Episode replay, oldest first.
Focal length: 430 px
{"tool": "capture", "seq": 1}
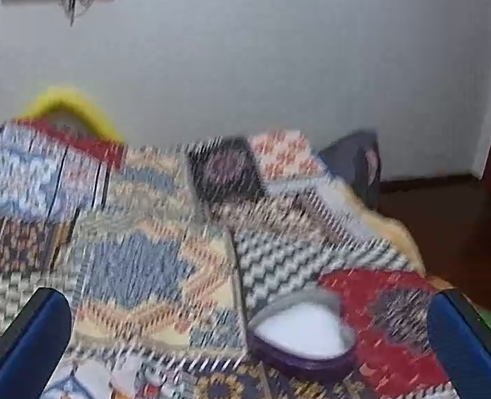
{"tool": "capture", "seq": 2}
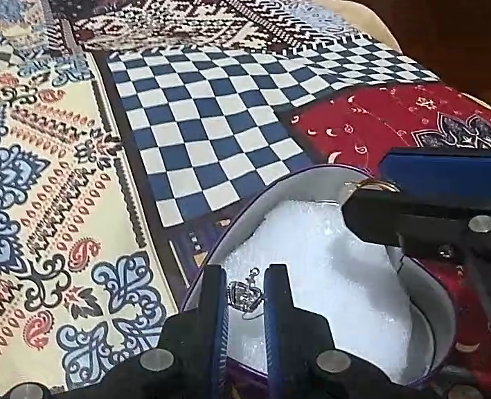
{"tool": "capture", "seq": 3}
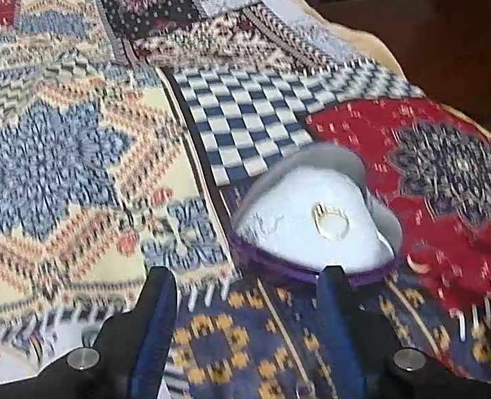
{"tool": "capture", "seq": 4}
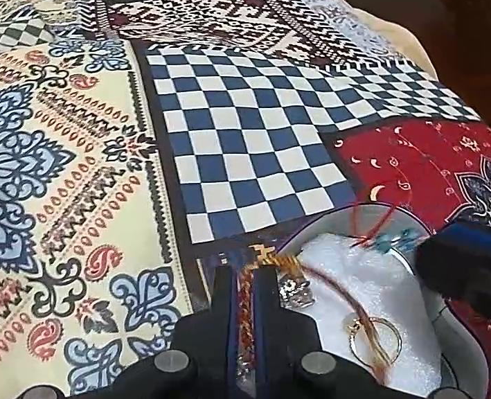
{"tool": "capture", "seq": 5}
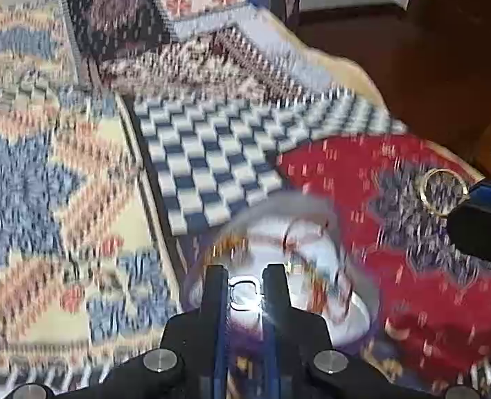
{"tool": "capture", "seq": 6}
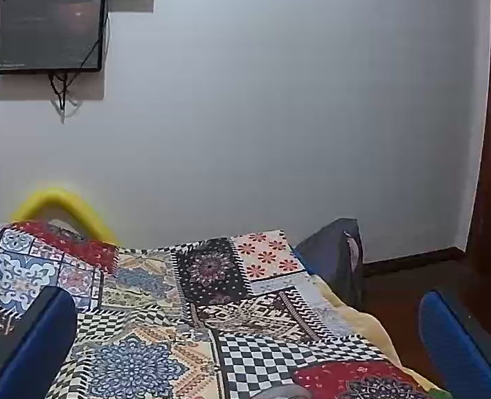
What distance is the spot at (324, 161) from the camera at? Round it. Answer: 6 feet
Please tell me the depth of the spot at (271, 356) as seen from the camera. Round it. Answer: 2 feet
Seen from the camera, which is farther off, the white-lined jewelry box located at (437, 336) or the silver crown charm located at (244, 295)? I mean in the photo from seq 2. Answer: the silver crown charm
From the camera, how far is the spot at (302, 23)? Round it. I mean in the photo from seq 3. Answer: 2 feet
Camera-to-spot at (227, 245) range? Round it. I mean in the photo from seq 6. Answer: 3 feet
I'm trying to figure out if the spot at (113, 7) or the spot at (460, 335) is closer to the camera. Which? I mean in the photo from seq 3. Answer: the spot at (460, 335)
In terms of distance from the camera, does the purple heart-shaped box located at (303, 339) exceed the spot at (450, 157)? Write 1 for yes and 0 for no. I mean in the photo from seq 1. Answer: 0
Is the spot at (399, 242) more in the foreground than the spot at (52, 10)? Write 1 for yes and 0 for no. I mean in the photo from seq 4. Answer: 1
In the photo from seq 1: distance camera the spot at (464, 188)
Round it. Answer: 7 feet
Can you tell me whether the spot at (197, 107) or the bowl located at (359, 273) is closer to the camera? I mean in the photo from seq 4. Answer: the bowl located at (359, 273)
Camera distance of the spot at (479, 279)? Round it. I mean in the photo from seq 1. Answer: 5 feet
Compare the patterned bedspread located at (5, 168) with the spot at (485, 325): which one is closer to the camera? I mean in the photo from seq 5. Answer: the spot at (485, 325)
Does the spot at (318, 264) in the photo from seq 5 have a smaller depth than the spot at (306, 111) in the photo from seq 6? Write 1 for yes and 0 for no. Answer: 1
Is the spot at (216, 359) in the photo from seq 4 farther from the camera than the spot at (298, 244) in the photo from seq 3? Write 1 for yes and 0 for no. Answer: 0
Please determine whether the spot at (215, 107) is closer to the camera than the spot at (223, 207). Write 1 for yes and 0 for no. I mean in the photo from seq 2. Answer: 0
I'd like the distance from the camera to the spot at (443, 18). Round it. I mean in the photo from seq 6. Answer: 6 feet
